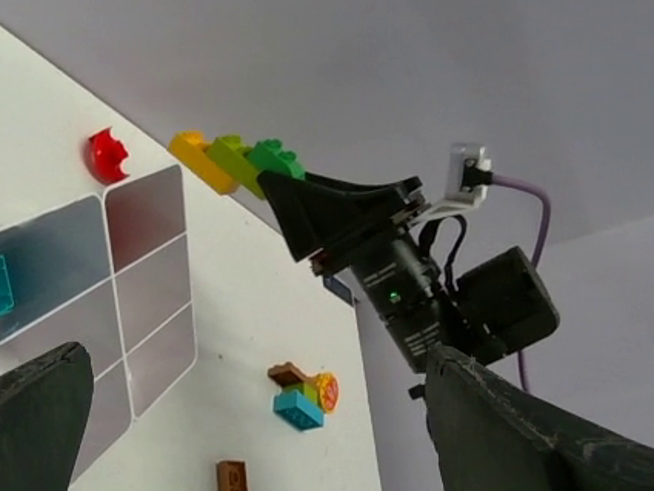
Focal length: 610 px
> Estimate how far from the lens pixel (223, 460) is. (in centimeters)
Approximately 56.0 cm.
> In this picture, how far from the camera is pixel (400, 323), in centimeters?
Roughly 47.5 cm from the viewpoint.
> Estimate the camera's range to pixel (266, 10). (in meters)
It's about 0.530 m away.
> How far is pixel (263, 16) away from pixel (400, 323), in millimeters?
Around 289 mm.
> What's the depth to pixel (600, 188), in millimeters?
I'd estimate 853 mm.
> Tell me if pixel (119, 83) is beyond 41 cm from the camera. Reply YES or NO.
YES
